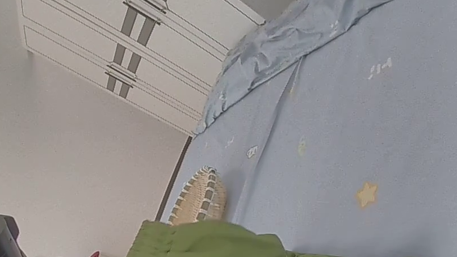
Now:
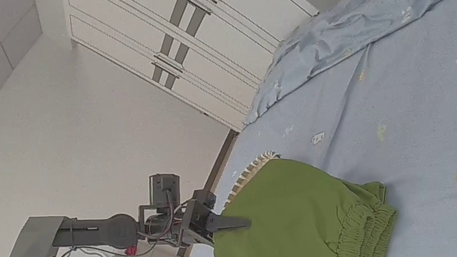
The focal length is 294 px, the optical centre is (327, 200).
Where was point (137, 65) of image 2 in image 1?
[91, 74]
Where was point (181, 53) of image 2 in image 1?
[134, 62]
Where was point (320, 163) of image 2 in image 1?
[250, 178]
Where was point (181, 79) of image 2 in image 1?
[135, 87]
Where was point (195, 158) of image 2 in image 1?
[152, 165]
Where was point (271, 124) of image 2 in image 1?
[216, 135]
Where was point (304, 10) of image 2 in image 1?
[250, 19]
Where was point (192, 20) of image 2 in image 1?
[143, 30]
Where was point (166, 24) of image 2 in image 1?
[118, 34]
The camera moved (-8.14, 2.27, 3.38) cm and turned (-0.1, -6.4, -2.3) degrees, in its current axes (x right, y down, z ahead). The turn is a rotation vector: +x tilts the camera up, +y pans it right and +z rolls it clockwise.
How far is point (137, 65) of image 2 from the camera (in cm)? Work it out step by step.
Match in image 1: (91, 74)
Lens distortion: too large to triangulate
Estimated depth ≈ 202.1 cm
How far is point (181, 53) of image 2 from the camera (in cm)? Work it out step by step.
Match in image 1: (134, 62)
Lens distortion: too large to triangulate
Estimated depth ≈ 179.2 cm
